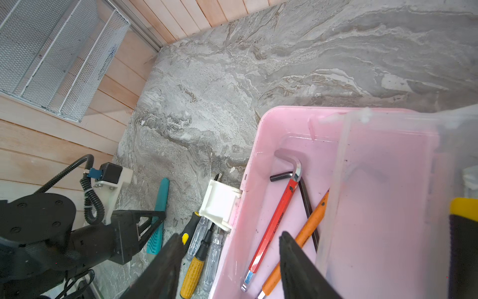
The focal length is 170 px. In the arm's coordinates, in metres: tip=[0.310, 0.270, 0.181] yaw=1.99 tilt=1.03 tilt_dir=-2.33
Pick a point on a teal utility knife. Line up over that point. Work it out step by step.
Teal utility knife: pixel (161, 197)
Going straight down, the gripper lands at: (292, 236)
Offset right in the image ≈ -0.260 m
Offset up in the image ≈ 0.071 m
Image right, in the arm's axes = (cos(yaw), sin(yaw)) = (cos(1.99), sin(1.99)) = (-0.407, 0.913)
Image up, in the arm's axes = (-sin(yaw), cos(yaw)) = (-0.913, -0.407)
Move = offset right * image right + offset up * image up = -0.260 * (-0.407, 0.913) + 0.071 * (-0.913, -0.407) = (0.041, -0.266) m
Goal = tip + move = (0.310, 0.270) + (0.041, -0.266) = (0.351, 0.004) m
Distance to move = sqrt(0.041^2 + (-0.266)^2) = 0.269 m
Lined up before the move (within 0.02 m)? 0.269 >= 0.02, so no
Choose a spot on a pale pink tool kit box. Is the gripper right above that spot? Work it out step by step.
Pale pink tool kit box: pixel (261, 124)
Going straight down, the gripper lands at: (292, 236)
Offset right in the image ≈ -0.002 m
Offset up in the image ≈ 0.123 m
Image right, in the arm's axes = (cos(yaw), sin(yaw)) = (cos(1.99), sin(1.99)) = (-0.407, 0.913)
Image up, in the arm's axes = (-sin(yaw), cos(yaw)) = (-0.913, -0.407)
Move = offset right * image right + offset up * image up = -0.002 * (-0.407, 0.913) + 0.123 * (-0.913, -0.407) = (-0.111, -0.052) m
Goal = tip + move = (0.310, 0.270) + (-0.111, -0.052) = (0.199, 0.218) m
Distance to move = sqrt((-0.111)^2 + (-0.052)^2) = 0.123 m
Lined up (within 0.02 m)? 0.123 >= 0.02, so no
